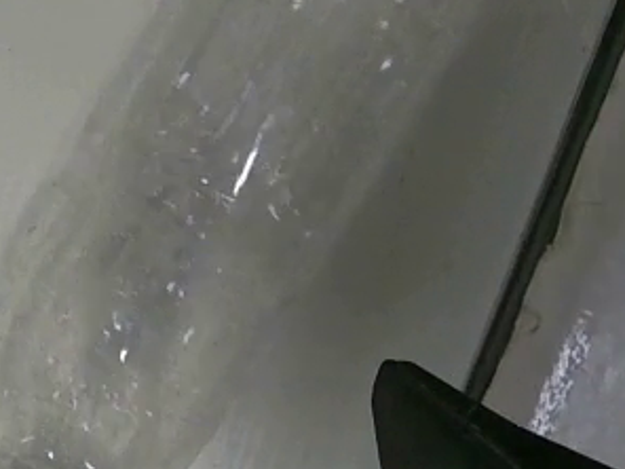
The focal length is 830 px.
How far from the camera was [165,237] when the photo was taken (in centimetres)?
22.1

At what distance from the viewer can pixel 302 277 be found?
0.22 meters

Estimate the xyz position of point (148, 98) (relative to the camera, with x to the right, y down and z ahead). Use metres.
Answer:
(-0.044, -0.036, 0.219)

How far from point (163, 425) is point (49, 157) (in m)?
0.08

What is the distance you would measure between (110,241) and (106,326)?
2.3 centimetres

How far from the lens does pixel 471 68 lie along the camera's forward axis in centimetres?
22.1

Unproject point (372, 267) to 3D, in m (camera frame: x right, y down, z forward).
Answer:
(0.015, 0.009, 0.223)

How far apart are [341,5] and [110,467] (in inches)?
5.46

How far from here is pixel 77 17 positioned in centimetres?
21.8

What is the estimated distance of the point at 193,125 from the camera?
0.721ft

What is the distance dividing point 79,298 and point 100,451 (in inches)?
1.70

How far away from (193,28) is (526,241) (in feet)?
0.34

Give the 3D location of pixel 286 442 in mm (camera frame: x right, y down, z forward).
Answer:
(-7, 57, 224)

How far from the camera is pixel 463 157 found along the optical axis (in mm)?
222

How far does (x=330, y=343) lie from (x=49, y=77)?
0.10m

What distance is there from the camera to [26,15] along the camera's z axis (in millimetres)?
217

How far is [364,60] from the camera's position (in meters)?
0.22

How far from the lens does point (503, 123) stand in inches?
8.74
